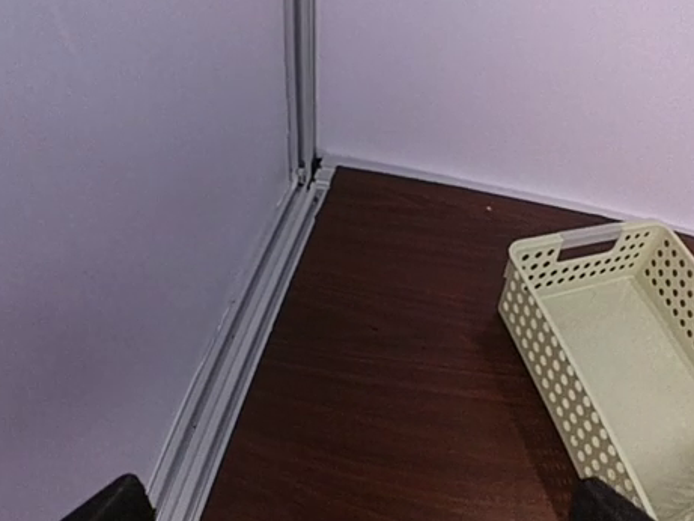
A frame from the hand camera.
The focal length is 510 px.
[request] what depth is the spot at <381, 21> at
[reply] 53.2 centimeters
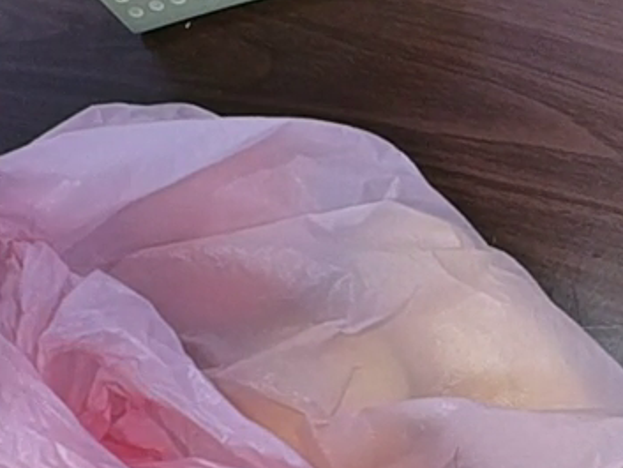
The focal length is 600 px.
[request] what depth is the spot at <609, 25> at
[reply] 25.3 centimeters
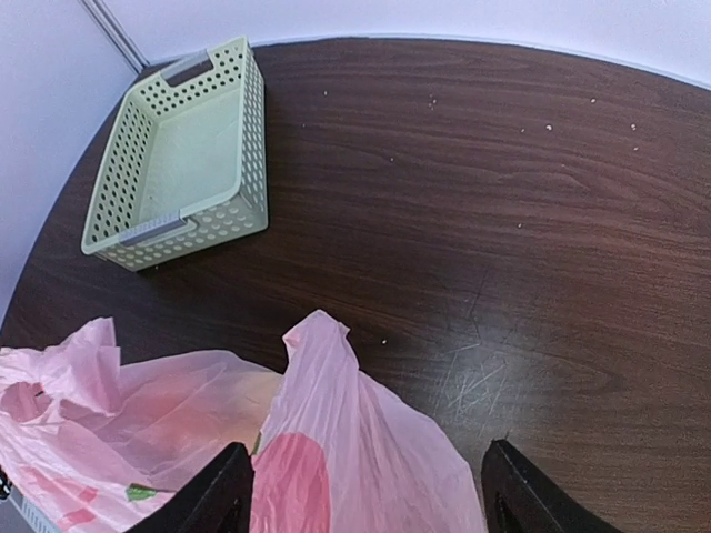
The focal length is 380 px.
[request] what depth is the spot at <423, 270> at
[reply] 32.9 centimeters
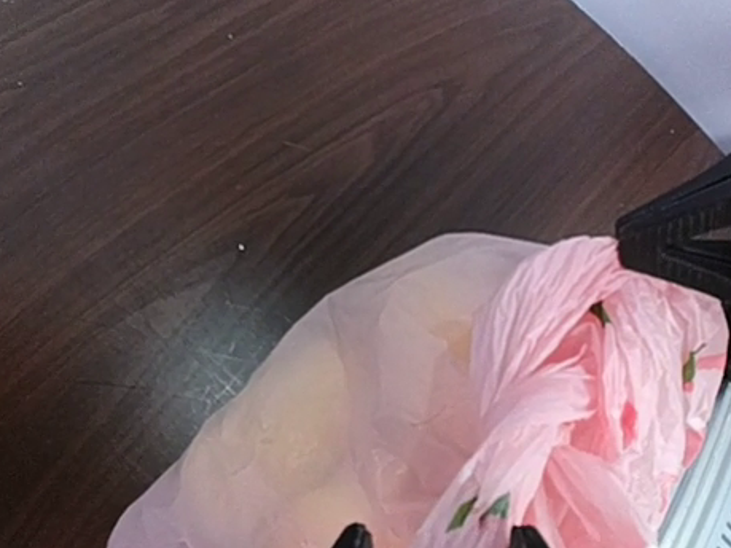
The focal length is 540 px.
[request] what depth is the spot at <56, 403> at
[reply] 23.3 centimeters
